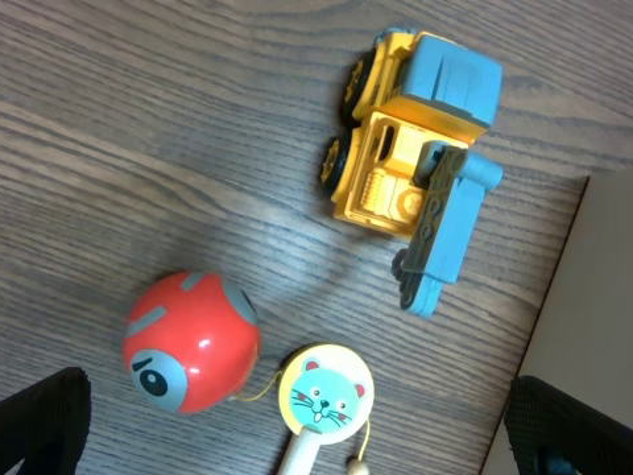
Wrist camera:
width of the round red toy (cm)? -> 5.3 centimeters
